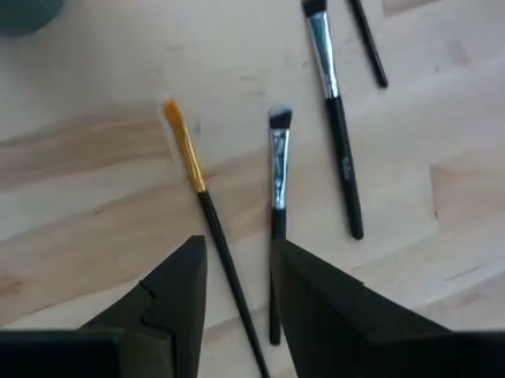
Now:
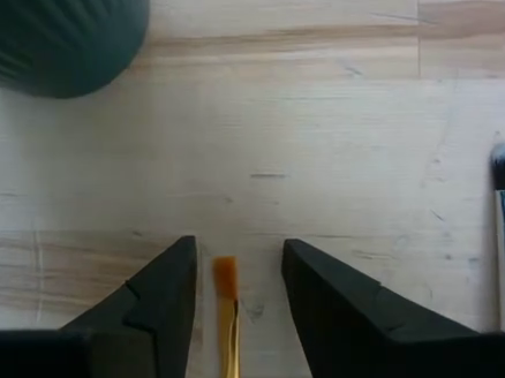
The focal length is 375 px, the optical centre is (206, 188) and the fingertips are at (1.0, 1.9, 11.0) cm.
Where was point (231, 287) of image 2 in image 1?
[179, 120]
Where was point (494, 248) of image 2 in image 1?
[313, 54]
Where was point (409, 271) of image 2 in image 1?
[273, 80]
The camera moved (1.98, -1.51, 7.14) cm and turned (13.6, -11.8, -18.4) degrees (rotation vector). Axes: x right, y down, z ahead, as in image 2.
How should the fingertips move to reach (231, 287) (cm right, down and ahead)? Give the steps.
In image 1: (179, 120)
Lens distortion: small
With the camera's turn undone = (179, 120) rotated by (-13.6, 11.8, 18.4) degrees = (264, 216)
Parallax in y = 216 - 287 = -71 px
Pixels from centre = 216 - 188 = 28 px
Depth = (focal length · move down - pixels from centre · move ahead) / parallax = (375 · (-1.51) - 28 · 7.14) / (-71) = (-566.25 - 199.92) / (-71) = -766.17 / (-71) = 10.8 cm
Right of the camera = (x - centre x) · depth / focal length = (231 - 206) · 10.8 / 375 = 0.7 cm
Down from the camera = (y - centre y) · depth / focal length = (287 - 188) · 10.8 / 375 = 2.9 cm
Offset = (right, down, depth) - fingertips = (0.7, 2.9, 10.8) - (1.0, 1.9, 11.0) = (-0.3, 1.0, -0.2) cm
Between the fingers? yes
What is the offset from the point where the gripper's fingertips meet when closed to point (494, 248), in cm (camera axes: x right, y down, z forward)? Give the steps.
In image 1: (313, 54)
Lens distortion: small
With the camera's turn undone = (313, 54) rotated by (-13.6, 11.8, 18.4) degrees = (421, 194)
Parallax in x = 421 - 494 = -73 px
Pixels from centre = 421 - 206 = 215 px
Depth = (focal length · move right - pixels from centre · move ahead) / parallax = (375 · 1.98 - 215 · 7.14) / (-73) = (742.5 - 1535.1) / (-73) = -792.6 / (-73) = 10.9 cm
Right of the camera = (x - centre x) · depth / focal length = (494 - 206) · 10.9 / 375 = 8.4 cm
Down from the camera = (y - centre y) · depth / focal length = (248 - 188) · 10.9 / 375 = 1.7 cm
Offset = (right, down, depth) - fingertips = (8.4, 1.7, 10.9) - (1.0, 1.9, 11.0) = (7.4, -0.2, -0.1) cm
Between the fingers? no
